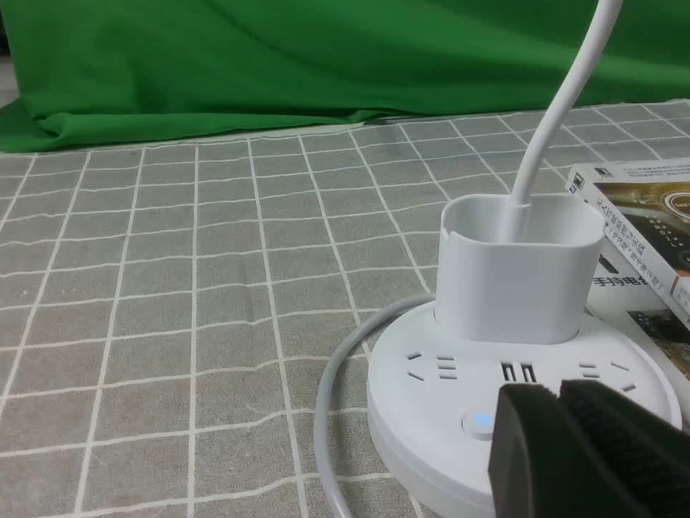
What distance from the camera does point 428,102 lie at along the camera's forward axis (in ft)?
2.11

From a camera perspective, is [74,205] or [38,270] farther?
[74,205]

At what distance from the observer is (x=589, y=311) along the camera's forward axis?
37.4 cm

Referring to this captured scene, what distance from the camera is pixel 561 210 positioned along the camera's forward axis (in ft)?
1.03

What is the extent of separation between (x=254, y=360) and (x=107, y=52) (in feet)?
1.30

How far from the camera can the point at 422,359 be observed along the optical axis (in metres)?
0.31

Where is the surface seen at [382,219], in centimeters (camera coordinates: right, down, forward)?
(2.8, -2.9, 47.9)

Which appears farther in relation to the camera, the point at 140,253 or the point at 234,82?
the point at 234,82

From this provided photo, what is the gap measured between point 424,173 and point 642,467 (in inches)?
18.12

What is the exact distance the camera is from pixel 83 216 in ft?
1.61

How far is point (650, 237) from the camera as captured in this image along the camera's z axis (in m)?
0.38

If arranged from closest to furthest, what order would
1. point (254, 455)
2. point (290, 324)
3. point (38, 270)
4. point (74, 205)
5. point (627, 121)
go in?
1. point (254, 455)
2. point (290, 324)
3. point (38, 270)
4. point (74, 205)
5. point (627, 121)

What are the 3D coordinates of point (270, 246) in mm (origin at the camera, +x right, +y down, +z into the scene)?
(-52, -9, 451)

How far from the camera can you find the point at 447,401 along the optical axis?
0.942ft

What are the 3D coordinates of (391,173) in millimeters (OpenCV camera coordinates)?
(38, -71, 543)

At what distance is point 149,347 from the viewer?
36.2 centimetres

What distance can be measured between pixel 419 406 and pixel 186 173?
0.35 m

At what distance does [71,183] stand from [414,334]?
0.35 m

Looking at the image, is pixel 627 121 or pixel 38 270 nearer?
pixel 38 270

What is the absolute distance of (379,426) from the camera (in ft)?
0.96

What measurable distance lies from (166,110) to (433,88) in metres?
0.26

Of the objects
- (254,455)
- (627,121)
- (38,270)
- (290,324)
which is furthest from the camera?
(627,121)

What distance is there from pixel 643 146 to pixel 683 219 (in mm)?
198
